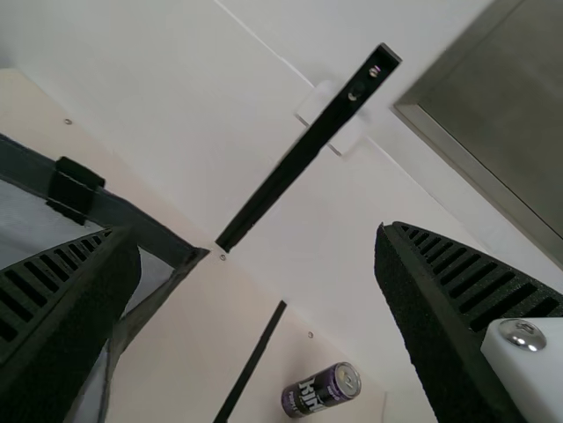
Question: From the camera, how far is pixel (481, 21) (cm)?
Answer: 51.1

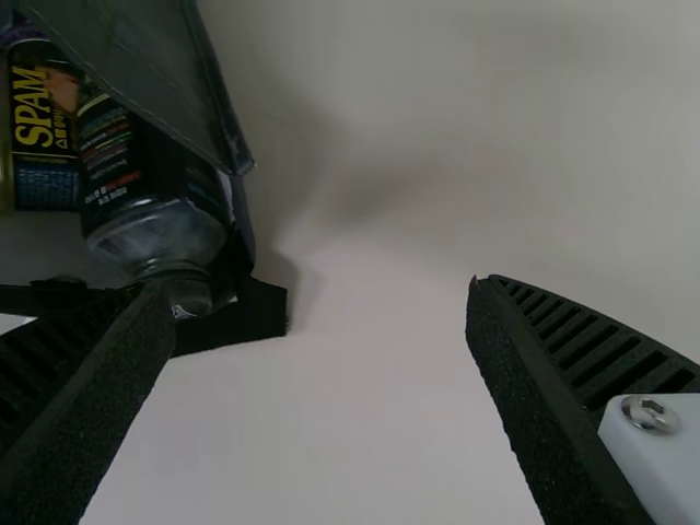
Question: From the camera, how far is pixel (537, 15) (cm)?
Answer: 25.5

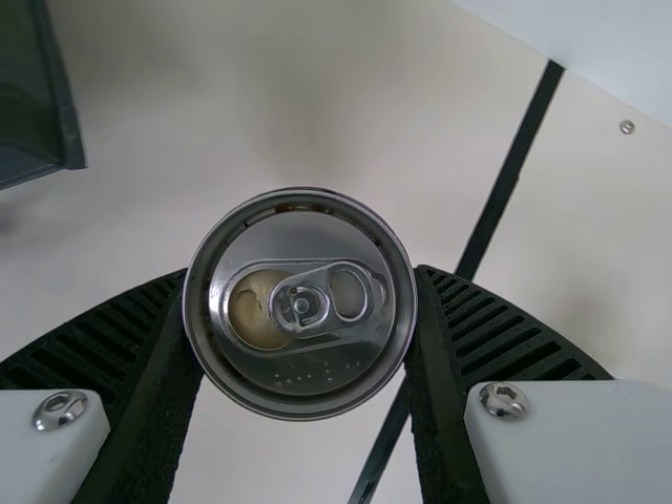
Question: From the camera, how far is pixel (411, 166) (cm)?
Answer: 36.3

